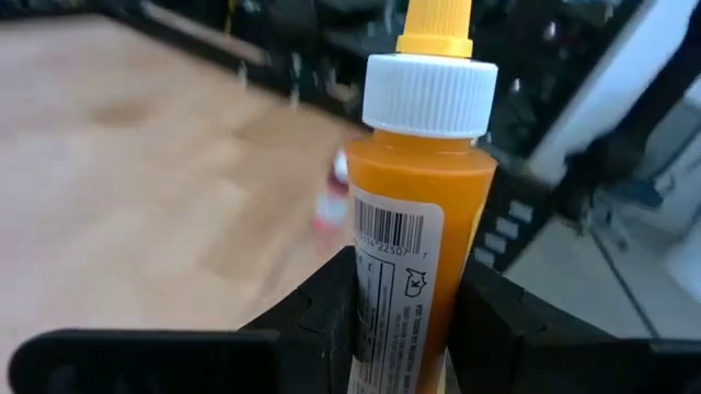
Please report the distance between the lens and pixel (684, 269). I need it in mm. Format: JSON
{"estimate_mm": 2560}

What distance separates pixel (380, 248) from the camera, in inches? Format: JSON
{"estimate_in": 3.1}

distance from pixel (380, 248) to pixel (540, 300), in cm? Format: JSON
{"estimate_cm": 3.3}

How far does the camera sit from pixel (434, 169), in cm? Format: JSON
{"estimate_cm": 7.0}

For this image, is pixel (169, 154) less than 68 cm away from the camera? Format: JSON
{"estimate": true}

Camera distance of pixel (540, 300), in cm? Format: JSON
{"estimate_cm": 6.8}

